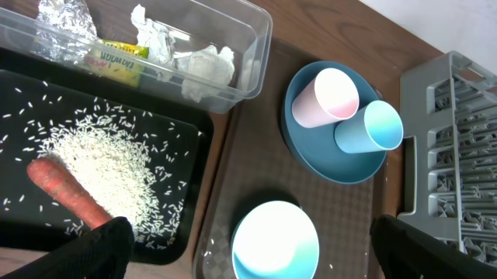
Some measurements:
1. Width across the pink cup, please. Give it in cm. Tell me briefly.
I'd estimate 9.5 cm.
2. How far does the black tray at pixel (26, 70) lie from the point of view of this shot? Give it in cm. Tell me briefly.
Estimated at 29.4 cm.
3. Compute the depth of the pink cup in camera coordinates. Give it in cm. Tell me briefly.
Roughly 35.5 cm from the viewpoint.
